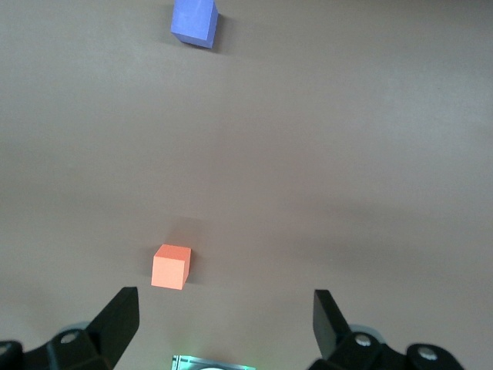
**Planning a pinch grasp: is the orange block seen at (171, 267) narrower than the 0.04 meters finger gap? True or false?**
false

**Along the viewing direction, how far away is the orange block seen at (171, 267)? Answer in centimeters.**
around 56.7 centimeters

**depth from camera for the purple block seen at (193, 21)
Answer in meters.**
around 0.469 meters

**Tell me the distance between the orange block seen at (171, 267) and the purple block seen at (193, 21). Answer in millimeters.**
around 430 millimeters

